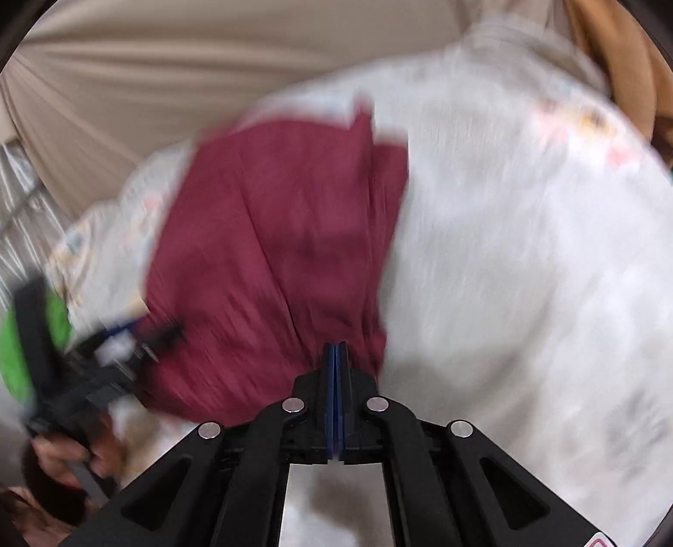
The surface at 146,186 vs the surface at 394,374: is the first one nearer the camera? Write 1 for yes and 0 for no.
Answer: 0
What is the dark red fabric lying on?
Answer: It is lying on a whitish fabric with a faded floral pattern.
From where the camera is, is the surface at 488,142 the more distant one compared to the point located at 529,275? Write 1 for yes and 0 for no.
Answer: 1
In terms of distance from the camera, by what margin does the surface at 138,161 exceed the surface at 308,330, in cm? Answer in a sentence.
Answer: The depth gap between the surface at 308,330 and the farther surface at 138,161 is 39.9cm.
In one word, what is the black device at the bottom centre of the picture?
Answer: Gripper
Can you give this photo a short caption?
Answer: Robot grippers near a folded maroon cloth
